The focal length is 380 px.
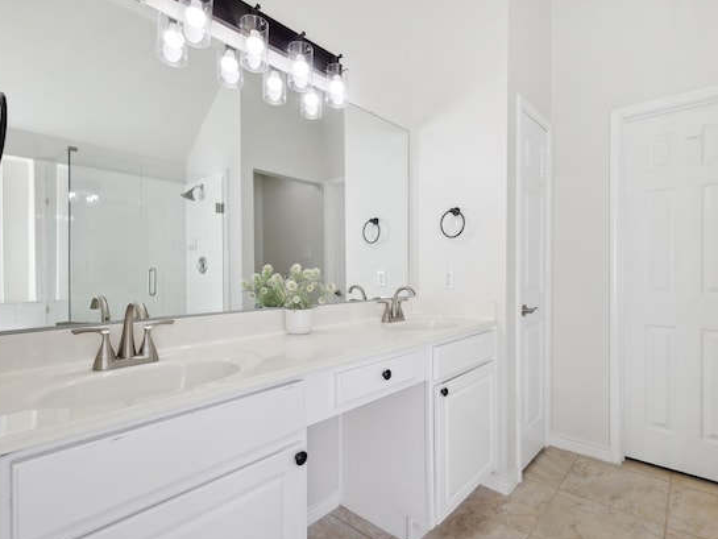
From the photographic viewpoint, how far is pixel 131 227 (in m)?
1.25

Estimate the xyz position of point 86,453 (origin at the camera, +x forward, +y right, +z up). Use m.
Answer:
(0.69, -0.47, -0.32)

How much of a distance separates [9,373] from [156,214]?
0.57 meters

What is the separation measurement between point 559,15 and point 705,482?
2.81 m

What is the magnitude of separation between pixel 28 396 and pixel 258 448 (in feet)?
1.64

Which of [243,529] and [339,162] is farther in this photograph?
[339,162]

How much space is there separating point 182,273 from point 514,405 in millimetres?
1716

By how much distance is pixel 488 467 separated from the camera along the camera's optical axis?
1855 mm

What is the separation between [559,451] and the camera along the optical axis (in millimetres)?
2315

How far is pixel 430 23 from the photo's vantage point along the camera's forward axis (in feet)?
7.31

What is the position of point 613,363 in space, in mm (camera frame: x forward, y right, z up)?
(2145, 1483, -545)

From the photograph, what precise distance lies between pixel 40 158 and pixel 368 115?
4.72 ft

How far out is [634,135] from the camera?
2.11 metres

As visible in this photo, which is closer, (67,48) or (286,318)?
(67,48)

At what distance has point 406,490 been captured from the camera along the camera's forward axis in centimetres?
158

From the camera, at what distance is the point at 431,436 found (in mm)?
1506

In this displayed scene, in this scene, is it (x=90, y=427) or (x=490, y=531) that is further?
(x=490, y=531)

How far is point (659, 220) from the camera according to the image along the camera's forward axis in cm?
205

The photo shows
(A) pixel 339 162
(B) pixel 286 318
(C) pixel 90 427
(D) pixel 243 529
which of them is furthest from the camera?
(A) pixel 339 162

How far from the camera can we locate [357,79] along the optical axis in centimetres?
199

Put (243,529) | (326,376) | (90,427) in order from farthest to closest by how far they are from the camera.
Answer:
1. (326,376)
2. (243,529)
3. (90,427)

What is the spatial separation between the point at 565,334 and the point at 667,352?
52cm

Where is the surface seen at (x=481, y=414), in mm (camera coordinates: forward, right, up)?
(1798, 589, -692)
